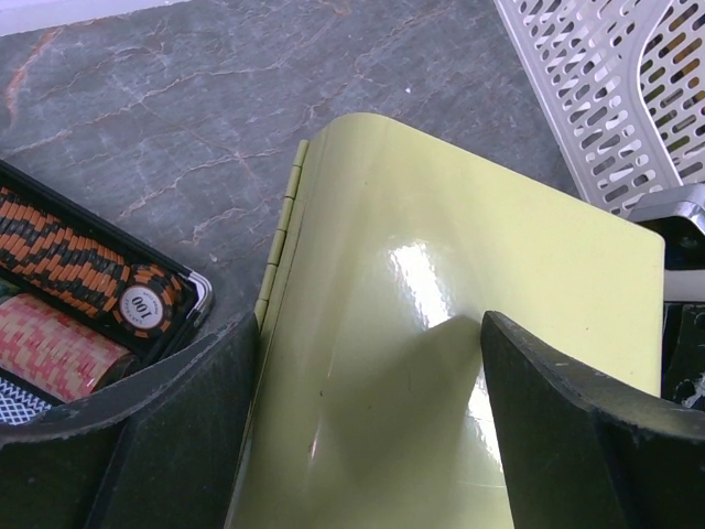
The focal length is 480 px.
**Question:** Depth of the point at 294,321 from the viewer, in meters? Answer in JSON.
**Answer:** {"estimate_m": 0.137}

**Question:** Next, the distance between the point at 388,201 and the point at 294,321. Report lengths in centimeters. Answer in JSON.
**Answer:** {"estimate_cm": 4.6}

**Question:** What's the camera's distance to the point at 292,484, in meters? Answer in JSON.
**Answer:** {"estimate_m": 0.126}

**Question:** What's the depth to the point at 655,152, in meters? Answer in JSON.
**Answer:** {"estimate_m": 0.321}

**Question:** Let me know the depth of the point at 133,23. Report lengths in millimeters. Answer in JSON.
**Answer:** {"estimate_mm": 365}

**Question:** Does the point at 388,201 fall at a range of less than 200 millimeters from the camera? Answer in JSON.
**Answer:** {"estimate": true}

